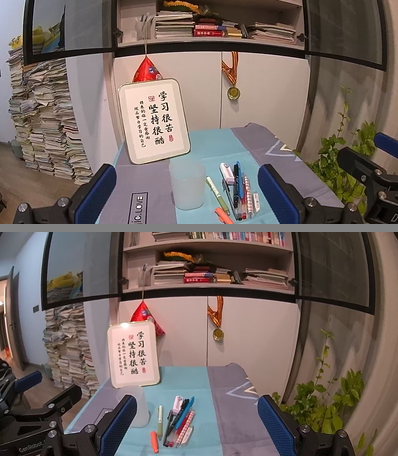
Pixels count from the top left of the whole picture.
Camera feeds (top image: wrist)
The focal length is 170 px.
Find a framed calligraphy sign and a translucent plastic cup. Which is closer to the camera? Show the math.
Framed calligraphy sign: at (153, 120), depth ~ 50.0 cm
Translucent plastic cup: at (188, 186), depth ~ 29.6 cm
Comparison: 29.6 < 50.0
Answer: translucent plastic cup
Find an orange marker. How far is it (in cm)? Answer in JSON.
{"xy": [226, 218], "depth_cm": 28.6}
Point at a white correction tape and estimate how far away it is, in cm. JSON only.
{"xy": [226, 171], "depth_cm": 41.5}
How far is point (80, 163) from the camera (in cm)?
95.9
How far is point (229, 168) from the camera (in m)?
0.434
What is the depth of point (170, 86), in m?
0.528
